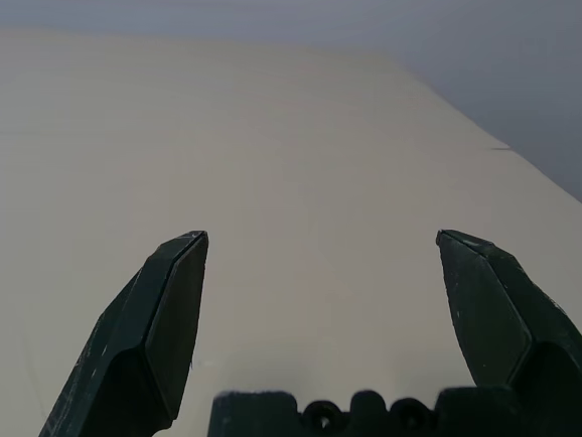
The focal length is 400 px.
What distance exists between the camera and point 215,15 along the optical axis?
2.380 feet

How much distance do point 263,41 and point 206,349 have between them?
0.699 meters

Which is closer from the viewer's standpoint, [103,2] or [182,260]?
[182,260]

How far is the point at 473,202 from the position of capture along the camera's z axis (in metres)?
0.341

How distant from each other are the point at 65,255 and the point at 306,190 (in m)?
0.188

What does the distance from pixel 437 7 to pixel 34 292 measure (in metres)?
0.843

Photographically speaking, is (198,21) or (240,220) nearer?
(240,220)

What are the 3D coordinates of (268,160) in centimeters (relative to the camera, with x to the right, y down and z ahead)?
(-2.3, -5.7, 39.2)

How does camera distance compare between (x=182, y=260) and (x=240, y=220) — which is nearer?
(x=182, y=260)

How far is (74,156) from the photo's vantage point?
0.374 meters

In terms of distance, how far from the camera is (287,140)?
0.440 metres

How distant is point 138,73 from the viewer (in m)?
0.624

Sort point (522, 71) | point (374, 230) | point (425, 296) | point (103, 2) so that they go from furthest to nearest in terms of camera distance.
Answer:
point (522, 71), point (103, 2), point (374, 230), point (425, 296)

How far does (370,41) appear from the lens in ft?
2.602

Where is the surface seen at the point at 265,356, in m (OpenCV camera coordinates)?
(-0.013, 0.067, 0.191)

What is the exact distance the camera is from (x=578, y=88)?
0.942 m

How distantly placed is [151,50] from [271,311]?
0.656m

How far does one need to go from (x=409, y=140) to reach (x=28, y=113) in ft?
1.475

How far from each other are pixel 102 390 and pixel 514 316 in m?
0.080

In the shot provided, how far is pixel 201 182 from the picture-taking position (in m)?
0.343

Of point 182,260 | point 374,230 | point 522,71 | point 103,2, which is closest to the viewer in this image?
point 182,260

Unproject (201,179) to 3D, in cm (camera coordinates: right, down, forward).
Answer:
(-7.9, -3.4, 34.9)

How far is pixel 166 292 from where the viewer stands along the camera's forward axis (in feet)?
0.285
